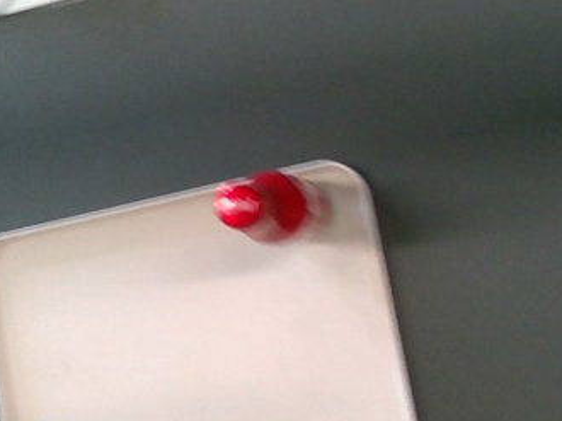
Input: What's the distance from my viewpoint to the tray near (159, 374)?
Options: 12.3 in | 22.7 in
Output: 22.7 in
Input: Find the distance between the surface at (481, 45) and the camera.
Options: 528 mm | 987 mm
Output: 528 mm
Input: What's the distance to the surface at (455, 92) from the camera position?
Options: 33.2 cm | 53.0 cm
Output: 53.0 cm
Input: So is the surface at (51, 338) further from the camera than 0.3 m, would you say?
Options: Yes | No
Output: Yes
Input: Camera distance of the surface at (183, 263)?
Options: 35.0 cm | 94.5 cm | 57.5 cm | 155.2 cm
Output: 57.5 cm
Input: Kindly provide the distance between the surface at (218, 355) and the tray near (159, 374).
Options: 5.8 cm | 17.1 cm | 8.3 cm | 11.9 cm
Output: 5.8 cm
